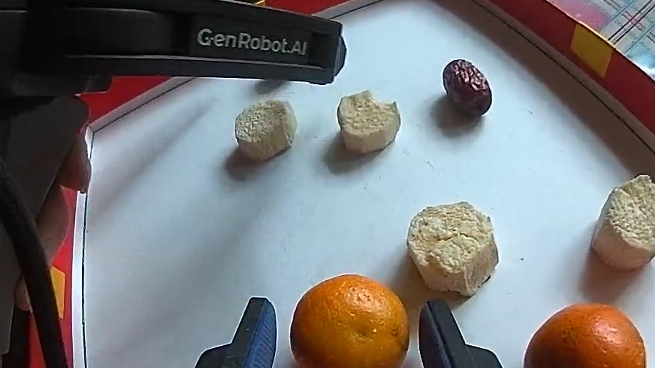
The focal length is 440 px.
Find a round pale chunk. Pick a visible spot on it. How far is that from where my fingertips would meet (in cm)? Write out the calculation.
Where the fingertips would meet: at (344, 322), depth ≈ 12.9 cm
Round pale chunk: at (450, 240), depth ≈ 13.2 cm
Ahead = object depth - fingertip depth = 13.2 - 12.9 = 0.3 cm
Right of the fingertips ≈ 3.2 cm
Down from the fingertips ≈ -2.5 cm
Distance = √(ahead² + right² + down²) = √(0.3² + 3.2² + (-2.5)²) = 4.1 cm
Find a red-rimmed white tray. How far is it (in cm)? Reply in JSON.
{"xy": [184, 230], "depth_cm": 17.7}
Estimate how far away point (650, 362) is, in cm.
11.0
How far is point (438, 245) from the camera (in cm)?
13.2
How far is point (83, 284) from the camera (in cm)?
17.4
